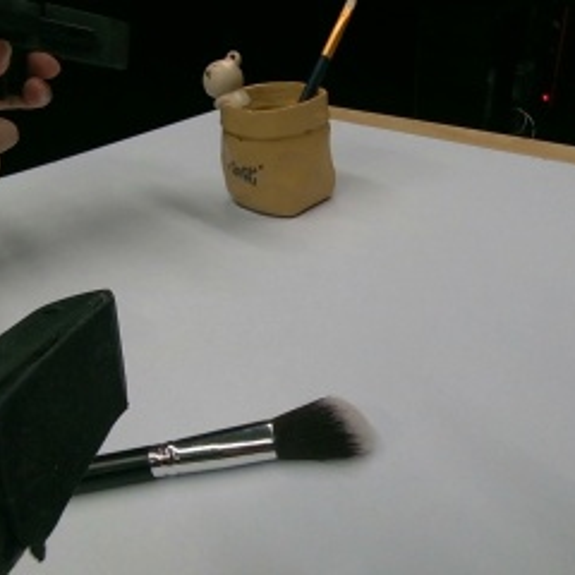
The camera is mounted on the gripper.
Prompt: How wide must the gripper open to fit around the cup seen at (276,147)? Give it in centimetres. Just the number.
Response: 7.7

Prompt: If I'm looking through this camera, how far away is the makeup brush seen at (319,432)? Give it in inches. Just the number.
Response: 7.5

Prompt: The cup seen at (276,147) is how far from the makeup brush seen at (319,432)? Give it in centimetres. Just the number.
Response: 21.4

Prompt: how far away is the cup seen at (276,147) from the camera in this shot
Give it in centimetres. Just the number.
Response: 34.4

